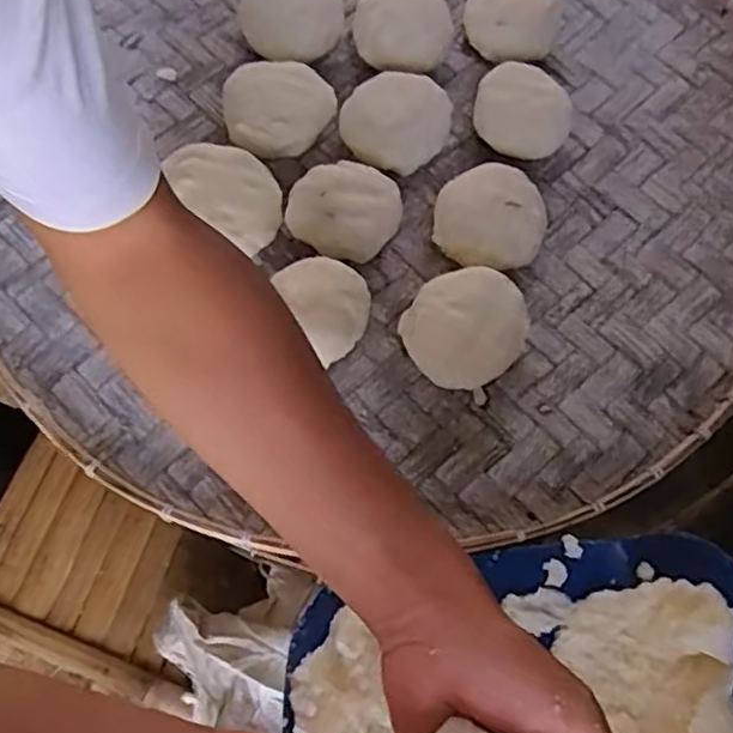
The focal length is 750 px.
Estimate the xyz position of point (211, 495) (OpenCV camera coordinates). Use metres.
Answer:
(-0.111, 0.093, 0.538)

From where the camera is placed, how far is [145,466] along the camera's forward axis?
1.799ft

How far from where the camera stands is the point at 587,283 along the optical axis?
0.63 metres

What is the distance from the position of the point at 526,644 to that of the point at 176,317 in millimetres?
221

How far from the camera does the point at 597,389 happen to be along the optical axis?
59.1 cm

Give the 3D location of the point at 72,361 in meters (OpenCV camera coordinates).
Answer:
(-0.222, -0.004, 0.566)

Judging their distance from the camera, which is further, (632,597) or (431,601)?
(632,597)

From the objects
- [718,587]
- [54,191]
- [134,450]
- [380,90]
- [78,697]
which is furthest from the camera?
[380,90]

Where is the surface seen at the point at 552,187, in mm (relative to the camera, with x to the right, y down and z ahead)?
(163, -156, 657)

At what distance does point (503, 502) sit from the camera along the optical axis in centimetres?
55.3

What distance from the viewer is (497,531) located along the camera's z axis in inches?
21.03

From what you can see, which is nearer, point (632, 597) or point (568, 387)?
point (632, 597)

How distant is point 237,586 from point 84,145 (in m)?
0.56

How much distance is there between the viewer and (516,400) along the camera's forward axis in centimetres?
58.2

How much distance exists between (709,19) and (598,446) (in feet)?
1.42

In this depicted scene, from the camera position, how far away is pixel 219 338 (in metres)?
0.36

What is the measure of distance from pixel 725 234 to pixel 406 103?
0.30m

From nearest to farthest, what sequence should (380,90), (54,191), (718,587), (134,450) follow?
(54,191), (718,587), (134,450), (380,90)

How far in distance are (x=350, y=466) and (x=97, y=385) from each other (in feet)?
0.91

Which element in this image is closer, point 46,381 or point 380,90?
point 46,381

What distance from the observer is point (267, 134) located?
0.60 m

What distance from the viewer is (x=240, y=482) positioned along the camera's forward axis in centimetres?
37.4

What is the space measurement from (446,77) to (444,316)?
26.7cm
